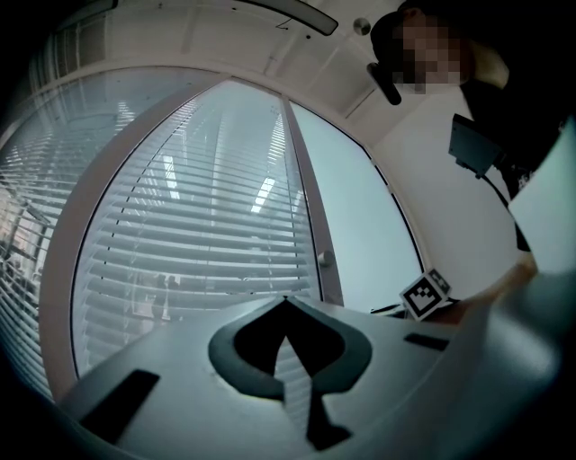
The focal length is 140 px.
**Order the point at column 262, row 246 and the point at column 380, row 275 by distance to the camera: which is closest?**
Going with the point at column 262, row 246.

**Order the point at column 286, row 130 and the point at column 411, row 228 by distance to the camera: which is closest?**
Going with the point at column 286, row 130.

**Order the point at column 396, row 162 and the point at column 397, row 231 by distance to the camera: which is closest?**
Going with the point at column 397, row 231.

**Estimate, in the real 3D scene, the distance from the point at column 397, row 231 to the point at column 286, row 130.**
roughly 74.8 centimetres

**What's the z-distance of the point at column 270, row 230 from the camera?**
The point at column 270, row 230 sits about 24.0 centimetres away.

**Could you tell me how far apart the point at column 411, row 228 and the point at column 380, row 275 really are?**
Roughly 69.9 centimetres in a straight line.

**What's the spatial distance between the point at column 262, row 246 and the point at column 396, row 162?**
It's about 158.7 centimetres.

